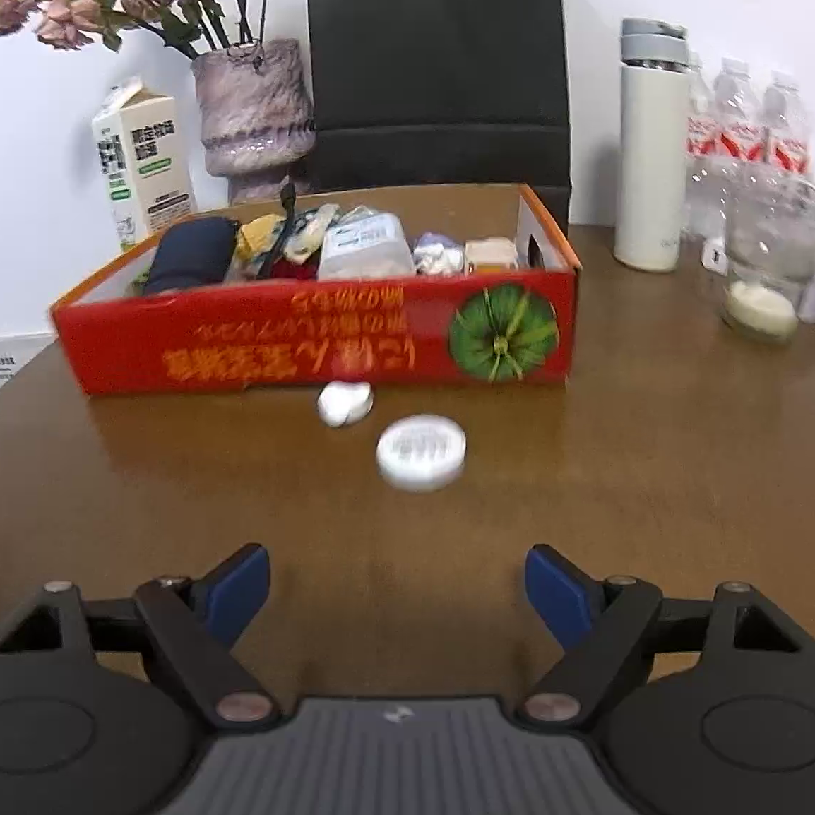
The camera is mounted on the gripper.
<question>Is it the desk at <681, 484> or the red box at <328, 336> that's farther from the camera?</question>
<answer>The red box</answer>
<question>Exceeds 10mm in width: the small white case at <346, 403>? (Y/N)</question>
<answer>Y</answer>
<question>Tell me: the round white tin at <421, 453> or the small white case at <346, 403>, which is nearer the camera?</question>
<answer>The round white tin</answer>
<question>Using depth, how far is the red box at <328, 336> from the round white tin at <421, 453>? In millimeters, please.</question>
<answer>84mm</answer>
